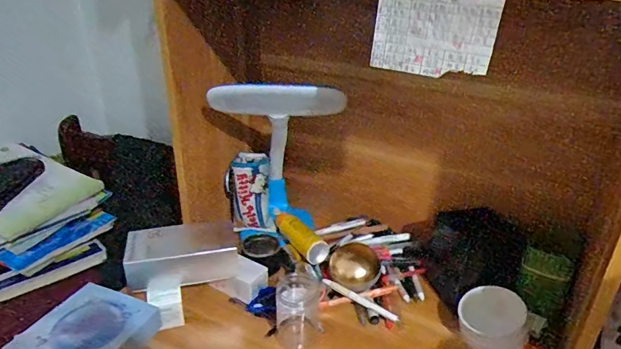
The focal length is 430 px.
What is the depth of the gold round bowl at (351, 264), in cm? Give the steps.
Opposite edges: (328, 267), (381, 267)
Real span ≈ 9.0 cm
Span in the image = 381 - 328 = 53 px
Distance = focal length * real span / span in the image = 430 * 9.0 / 53 = 73.0 cm
